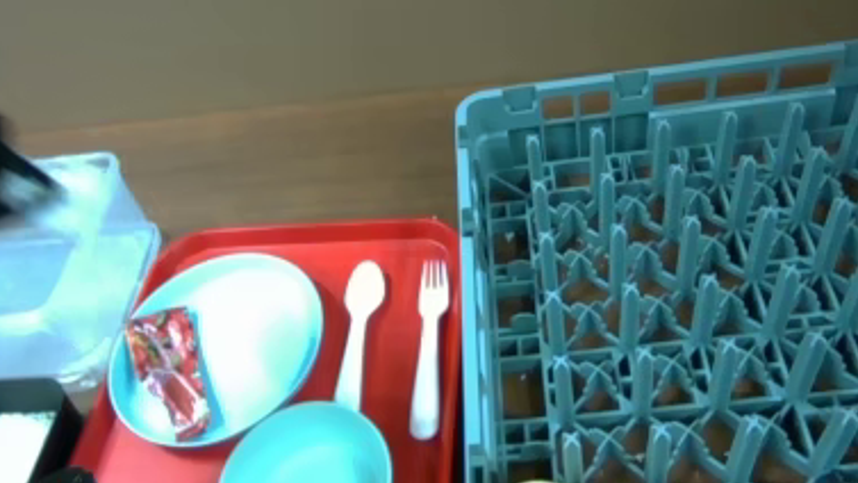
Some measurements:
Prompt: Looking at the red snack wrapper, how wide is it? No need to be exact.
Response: Roughly 5 cm.

